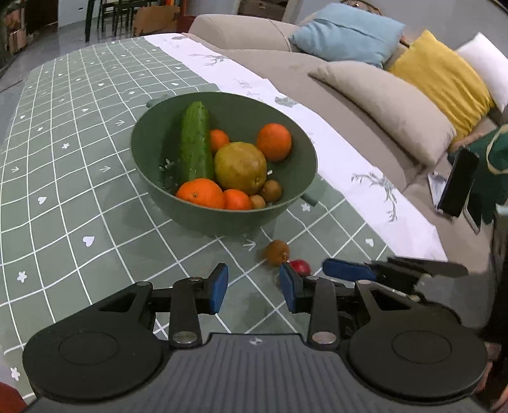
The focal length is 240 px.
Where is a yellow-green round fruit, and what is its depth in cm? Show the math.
Pixel: (238, 162)
Edge pixels: (214, 161), (266, 173)
Size in pixels = √((266 - 214)² + (173 - 161)²) = 53 px
Actual size ≈ 5.9 cm
Depth = focal length × actual size / size in pixels = 240 × 5.9 / 53 = 26.7 cm
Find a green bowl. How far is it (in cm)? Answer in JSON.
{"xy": [238, 115], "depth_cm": 30.3}
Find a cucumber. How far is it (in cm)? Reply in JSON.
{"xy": [196, 159], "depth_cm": 24.4}
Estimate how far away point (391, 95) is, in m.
0.505
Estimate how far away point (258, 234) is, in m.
0.266
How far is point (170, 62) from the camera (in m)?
0.505
